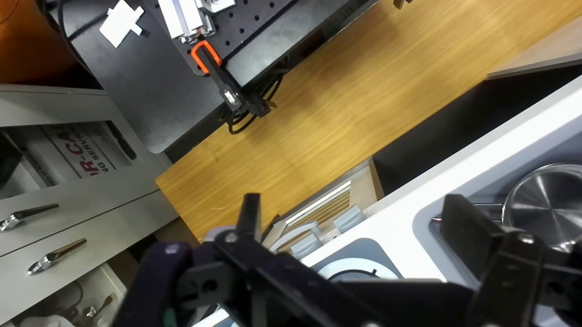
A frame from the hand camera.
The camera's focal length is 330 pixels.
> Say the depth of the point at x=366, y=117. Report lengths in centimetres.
86.6 centimetres
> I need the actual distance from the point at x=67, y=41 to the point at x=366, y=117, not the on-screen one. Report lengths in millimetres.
647 millimetres
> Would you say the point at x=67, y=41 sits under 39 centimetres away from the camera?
no
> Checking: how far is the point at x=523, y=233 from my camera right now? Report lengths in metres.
0.118 metres
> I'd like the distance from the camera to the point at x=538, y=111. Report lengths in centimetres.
34.1 centimetres
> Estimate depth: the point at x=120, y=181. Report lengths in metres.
1.056 metres
